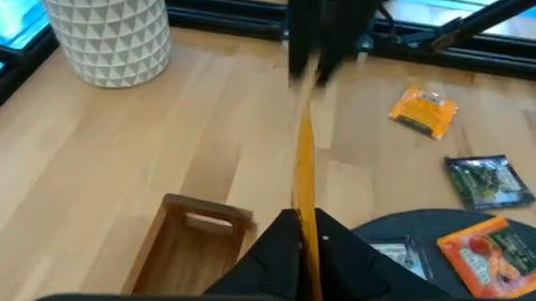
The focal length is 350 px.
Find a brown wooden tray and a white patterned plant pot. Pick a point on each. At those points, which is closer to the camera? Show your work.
Brown wooden tray: at (186, 243), depth ≈ 30.3 cm
White patterned plant pot: at (105, 21), depth ≈ 36.8 cm
Comparison: 30.3 < 36.8
Closer: brown wooden tray
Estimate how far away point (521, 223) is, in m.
0.337
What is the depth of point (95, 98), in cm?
42.6
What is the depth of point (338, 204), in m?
0.347
